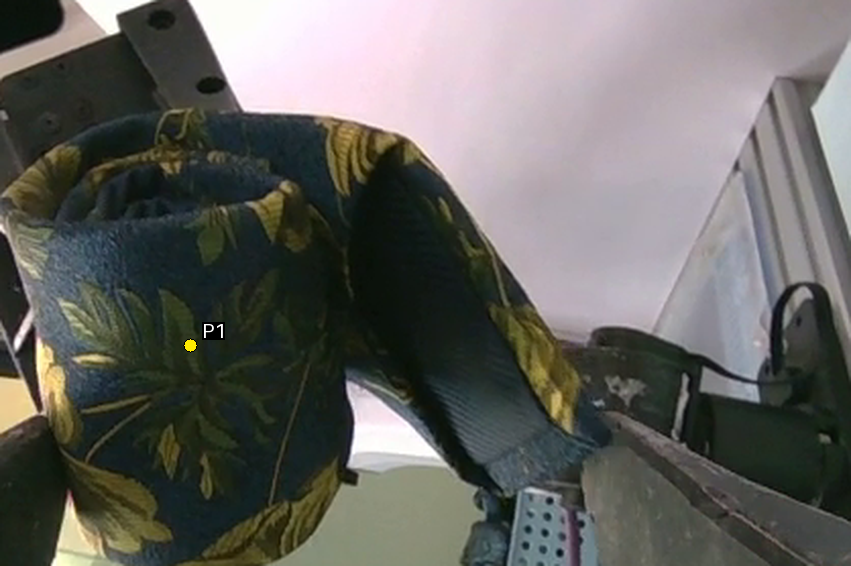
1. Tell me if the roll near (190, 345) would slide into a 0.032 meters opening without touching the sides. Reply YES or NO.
NO
